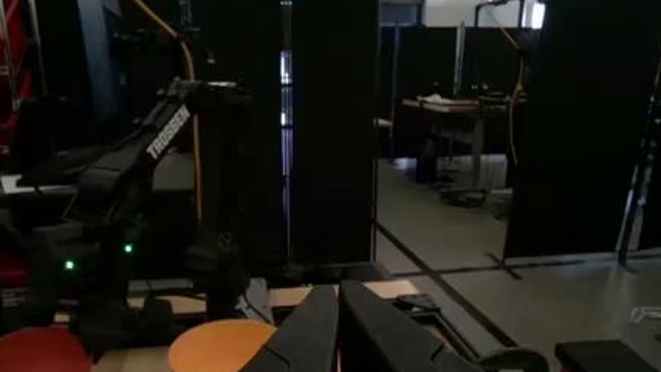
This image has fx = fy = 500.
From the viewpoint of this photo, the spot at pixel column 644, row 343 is 236cm away.
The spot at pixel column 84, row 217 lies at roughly 56cm from the camera.
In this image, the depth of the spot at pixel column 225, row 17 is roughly 247cm.
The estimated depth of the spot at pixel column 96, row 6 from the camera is 111cm.
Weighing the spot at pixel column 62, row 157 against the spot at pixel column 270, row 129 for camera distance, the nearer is the spot at pixel column 62, row 157.
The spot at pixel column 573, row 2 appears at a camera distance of 291cm.
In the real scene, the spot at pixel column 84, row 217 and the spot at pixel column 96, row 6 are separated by 75cm, point to point.
